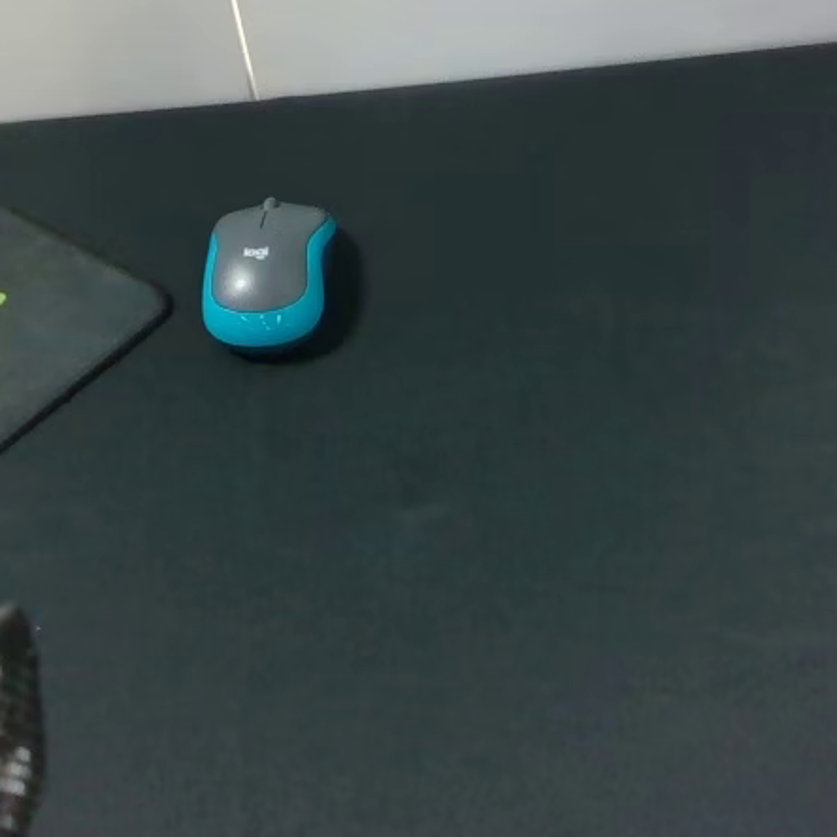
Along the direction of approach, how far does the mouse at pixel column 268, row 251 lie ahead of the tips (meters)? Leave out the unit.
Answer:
0.388
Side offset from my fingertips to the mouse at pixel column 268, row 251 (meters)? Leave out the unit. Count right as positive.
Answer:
-0.064
